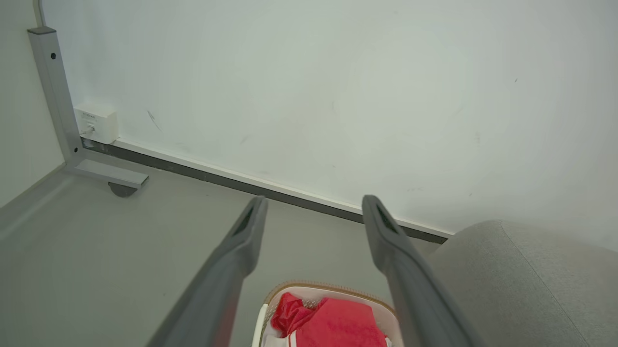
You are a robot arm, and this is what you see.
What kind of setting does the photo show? indoors, by a wall
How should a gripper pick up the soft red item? pinch a raised fold and lift gently
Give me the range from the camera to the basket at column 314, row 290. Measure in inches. 18.7 in.
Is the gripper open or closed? open
